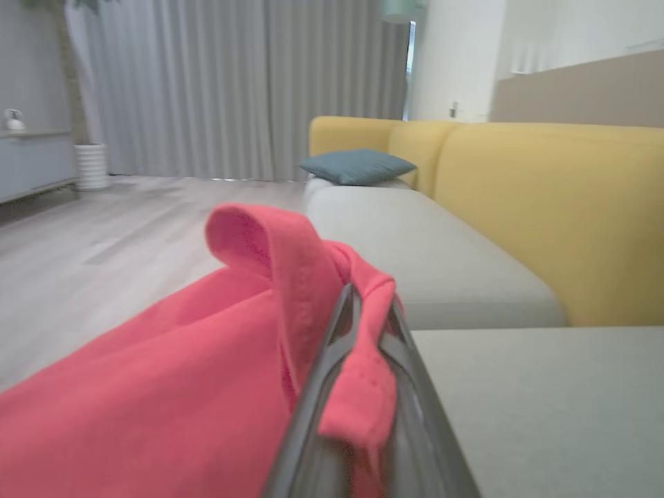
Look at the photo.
closer one (the spot at (x=490, y=242), the spot at (x=594, y=279))	spot at (x=594, y=279)
closer one (the spot at (x=68, y=272), the spot at (x=288, y=50))	spot at (x=68, y=272)
the spot at (x=27, y=125) camera range (m)	2.59
the spot at (x=438, y=110) distance to camera (m)	2.51
the spot at (x=68, y=110) z-depth (m)	2.83
